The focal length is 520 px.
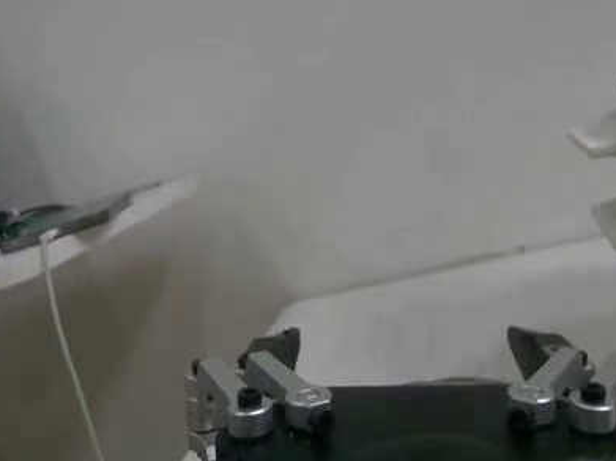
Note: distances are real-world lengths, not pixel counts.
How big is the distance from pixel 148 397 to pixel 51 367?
16.9cm

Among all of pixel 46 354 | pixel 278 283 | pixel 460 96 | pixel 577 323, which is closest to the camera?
pixel 577 323

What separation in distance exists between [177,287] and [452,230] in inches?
16.18

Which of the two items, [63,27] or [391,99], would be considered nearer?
[391,99]

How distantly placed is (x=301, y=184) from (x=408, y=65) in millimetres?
210

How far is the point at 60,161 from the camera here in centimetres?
78.2

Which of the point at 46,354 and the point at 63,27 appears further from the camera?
the point at 46,354

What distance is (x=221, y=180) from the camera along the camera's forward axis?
73.1 centimetres

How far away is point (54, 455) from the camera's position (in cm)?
95.6

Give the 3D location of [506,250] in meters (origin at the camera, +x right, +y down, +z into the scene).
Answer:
(0.265, 0.028, 0.664)

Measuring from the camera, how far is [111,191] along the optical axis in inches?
30.53

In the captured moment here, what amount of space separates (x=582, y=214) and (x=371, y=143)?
11.36 inches

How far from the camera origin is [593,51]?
1.867 feet

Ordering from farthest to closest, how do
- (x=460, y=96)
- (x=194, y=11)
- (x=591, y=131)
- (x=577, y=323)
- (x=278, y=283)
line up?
(x=278, y=283), (x=194, y=11), (x=460, y=96), (x=577, y=323), (x=591, y=131)

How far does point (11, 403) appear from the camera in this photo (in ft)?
3.087

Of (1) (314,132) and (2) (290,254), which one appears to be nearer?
(1) (314,132)

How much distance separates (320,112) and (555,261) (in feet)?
1.144

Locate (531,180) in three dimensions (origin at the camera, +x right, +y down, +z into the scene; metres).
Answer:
(0.286, -0.064, 0.630)

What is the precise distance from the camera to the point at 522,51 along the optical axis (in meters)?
0.589

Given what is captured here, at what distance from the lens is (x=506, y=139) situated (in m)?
0.624

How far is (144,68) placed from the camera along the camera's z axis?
0.712 metres

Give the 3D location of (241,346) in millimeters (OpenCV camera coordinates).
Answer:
(-96, 174, 803)

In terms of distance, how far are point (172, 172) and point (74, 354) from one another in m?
0.355
